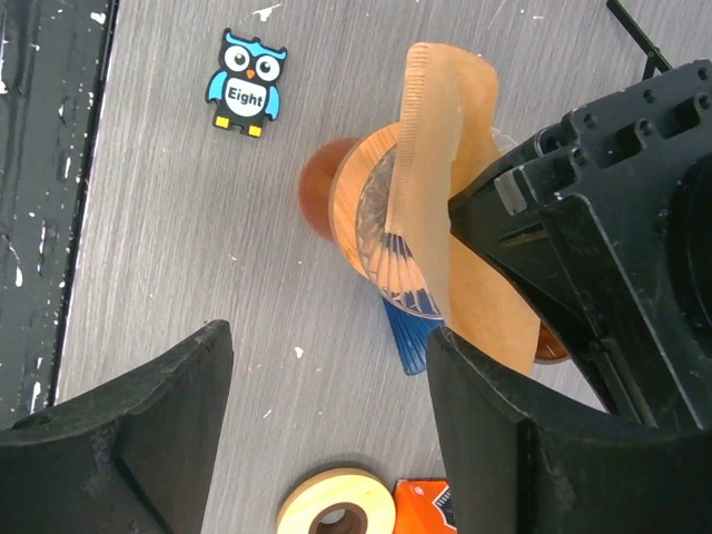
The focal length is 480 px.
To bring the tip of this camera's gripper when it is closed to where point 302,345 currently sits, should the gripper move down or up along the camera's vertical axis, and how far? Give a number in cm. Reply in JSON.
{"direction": "down", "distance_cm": 5.2}

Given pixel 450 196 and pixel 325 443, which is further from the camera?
pixel 325 443

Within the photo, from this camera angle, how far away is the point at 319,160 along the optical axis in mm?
386

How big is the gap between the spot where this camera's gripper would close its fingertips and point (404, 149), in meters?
0.073

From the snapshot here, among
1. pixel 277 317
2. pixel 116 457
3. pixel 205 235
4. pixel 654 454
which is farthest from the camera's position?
pixel 277 317

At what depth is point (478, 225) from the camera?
0.178 meters

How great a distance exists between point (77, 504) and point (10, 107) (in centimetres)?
36.4

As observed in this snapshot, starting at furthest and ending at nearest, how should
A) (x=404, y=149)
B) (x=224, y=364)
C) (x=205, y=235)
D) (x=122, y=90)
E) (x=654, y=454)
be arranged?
(x=205, y=235) → (x=122, y=90) → (x=404, y=149) → (x=224, y=364) → (x=654, y=454)

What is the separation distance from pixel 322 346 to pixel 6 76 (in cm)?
31.7

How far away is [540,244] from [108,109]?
324 mm

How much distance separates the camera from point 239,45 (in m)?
0.347

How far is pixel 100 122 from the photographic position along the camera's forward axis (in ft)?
1.132

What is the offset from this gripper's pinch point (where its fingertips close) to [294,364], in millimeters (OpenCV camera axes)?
(-48, 69, 289)

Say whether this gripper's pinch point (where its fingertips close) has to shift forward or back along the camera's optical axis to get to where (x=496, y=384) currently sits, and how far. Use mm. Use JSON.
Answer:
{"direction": "back", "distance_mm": 55}

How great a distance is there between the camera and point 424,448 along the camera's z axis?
0.506 m

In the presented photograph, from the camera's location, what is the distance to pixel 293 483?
0.465m

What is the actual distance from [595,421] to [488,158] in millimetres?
131

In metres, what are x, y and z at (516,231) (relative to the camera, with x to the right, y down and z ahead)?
(0.053, -0.012, 0.161)

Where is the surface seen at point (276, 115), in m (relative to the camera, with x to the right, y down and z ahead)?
(-0.061, -0.117, 0.369)

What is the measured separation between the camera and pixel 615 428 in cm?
6.8

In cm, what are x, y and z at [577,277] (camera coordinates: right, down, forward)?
(5.1, 0.2, 11.2)

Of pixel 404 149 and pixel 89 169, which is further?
pixel 89 169

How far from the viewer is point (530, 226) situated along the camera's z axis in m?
0.152

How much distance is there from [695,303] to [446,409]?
0.059m

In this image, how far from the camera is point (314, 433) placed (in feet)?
1.510

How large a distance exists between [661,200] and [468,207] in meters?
0.080

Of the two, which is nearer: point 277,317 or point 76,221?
point 76,221
